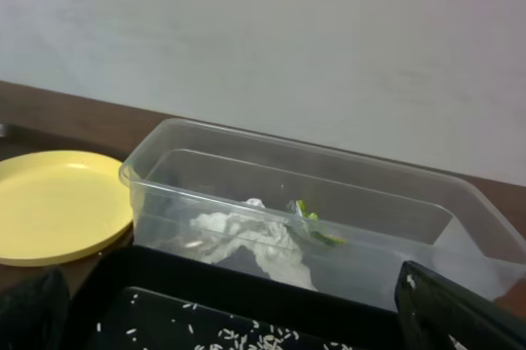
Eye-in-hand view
In this image, is the yellow plate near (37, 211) less than 18 cm from the tips of the fingers? Yes or no?
Answer: No.
